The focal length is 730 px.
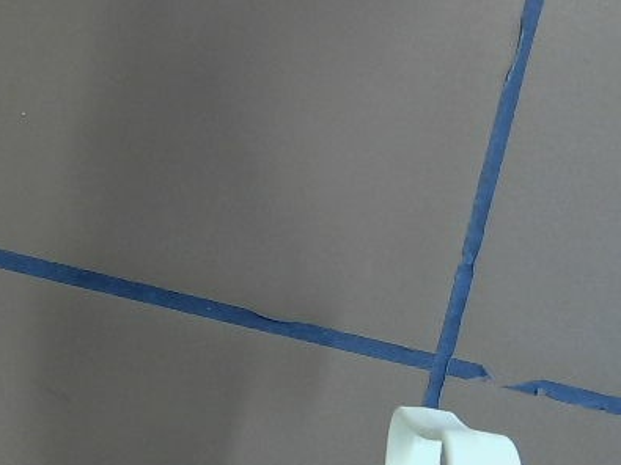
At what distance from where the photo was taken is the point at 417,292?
41.0cm

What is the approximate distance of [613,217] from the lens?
423 millimetres

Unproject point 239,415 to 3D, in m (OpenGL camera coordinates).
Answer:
(-0.039, -0.102, -0.400)

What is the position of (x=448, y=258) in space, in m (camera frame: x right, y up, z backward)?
(0.077, -0.015, -0.412)

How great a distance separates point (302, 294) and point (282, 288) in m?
0.012

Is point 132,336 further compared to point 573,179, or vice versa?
point 573,179

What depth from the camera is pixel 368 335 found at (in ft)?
1.337

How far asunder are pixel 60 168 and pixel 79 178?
0.036ft

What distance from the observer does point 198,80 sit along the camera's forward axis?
39.4cm

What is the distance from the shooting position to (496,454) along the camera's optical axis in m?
0.206

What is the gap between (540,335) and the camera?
16.49 inches

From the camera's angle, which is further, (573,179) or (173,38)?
(573,179)

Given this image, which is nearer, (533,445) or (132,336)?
(132,336)

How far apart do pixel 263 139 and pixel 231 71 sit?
0.129ft

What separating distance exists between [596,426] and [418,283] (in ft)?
0.439

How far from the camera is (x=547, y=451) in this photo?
42.0 centimetres

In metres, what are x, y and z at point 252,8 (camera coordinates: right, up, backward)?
(-0.031, 0.119, -0.397)

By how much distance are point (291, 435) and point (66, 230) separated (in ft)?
0.550

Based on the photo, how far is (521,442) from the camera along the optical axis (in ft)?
1.374

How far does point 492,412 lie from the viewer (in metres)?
0.416

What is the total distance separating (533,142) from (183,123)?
0.193 meters
